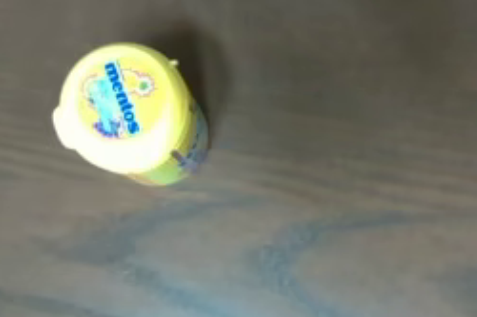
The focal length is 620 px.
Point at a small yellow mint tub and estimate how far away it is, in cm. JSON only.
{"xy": [128, 113], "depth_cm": 26.3}
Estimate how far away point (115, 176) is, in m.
0.35
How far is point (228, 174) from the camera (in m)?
0.35
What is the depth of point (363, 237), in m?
0.34
